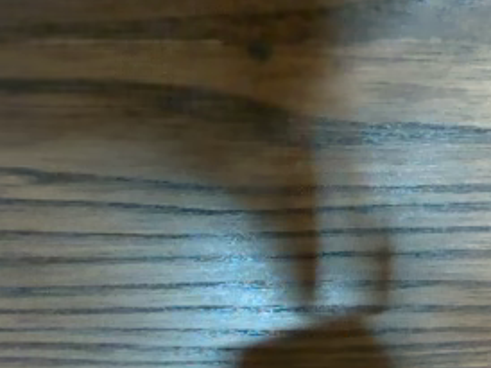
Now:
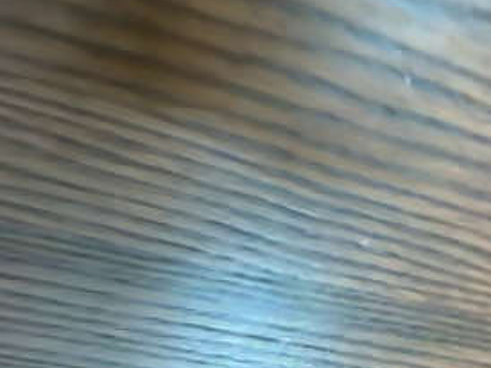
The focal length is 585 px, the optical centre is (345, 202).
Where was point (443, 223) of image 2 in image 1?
[0, 330]
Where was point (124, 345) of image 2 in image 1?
out of view
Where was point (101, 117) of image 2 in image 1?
out of view
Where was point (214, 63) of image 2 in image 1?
out of view
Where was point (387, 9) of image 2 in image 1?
out of view
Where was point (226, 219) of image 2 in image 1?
out of view
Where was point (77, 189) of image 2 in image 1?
out of view
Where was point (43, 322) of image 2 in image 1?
out of view
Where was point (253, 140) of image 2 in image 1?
out of view
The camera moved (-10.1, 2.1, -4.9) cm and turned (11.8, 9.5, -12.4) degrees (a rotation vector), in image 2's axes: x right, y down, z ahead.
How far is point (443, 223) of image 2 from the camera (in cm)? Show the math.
In image 1: (0, 330)
Lens distortion: small
Without the rotation = (0, 330) rotated by (-11.8, -9.5, 12.4) degrees = (-213, 383)
Disparity in x = -213 - 443 = -656 px
Pixels from centre = -213 - 345 = -558 px
Depth = (focal length * move right - pixels from centre * move ahead) / disparity = (585 * (-10.1) - (-558) * (-4.9)) / (-656) = (-5908.5 - 2734.2) / (-656) = -8642.7 / (-656) = 13.2 cm
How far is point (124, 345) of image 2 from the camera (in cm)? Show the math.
In image 1: out of view, so can't triangulate
Estimated depth ~ 13.3 cm
